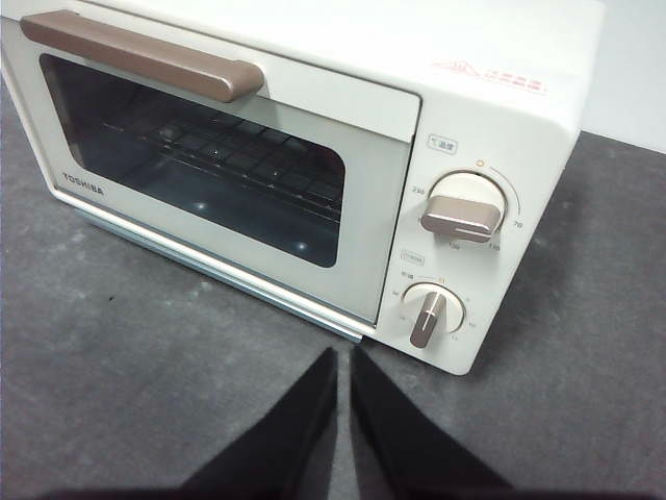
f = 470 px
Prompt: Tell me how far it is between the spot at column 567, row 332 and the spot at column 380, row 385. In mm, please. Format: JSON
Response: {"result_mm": 324}

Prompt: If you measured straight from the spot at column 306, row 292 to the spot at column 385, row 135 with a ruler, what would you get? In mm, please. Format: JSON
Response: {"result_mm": 141}

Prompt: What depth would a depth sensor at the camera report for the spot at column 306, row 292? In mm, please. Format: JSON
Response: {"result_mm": 327}

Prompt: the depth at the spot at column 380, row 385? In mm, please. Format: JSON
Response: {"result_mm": 97}

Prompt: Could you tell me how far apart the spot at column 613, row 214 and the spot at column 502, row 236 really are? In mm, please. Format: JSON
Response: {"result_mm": 345}

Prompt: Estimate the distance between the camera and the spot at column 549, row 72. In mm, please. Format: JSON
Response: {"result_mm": 217}

